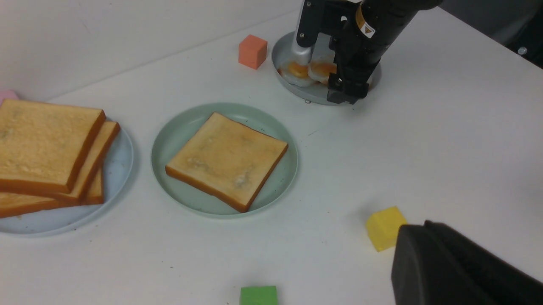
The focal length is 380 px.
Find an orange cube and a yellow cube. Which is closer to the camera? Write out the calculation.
Orange cube: at (253, 51), depth ≈ 60.9 cm
Yellow cube: at (384, 227), depth ≈ 43.3 cm
Depths: 43.3 < 60.9
Closer to the camera: yellow cube
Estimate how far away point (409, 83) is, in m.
0.66
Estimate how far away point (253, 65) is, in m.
0.63
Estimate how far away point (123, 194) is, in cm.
46.2
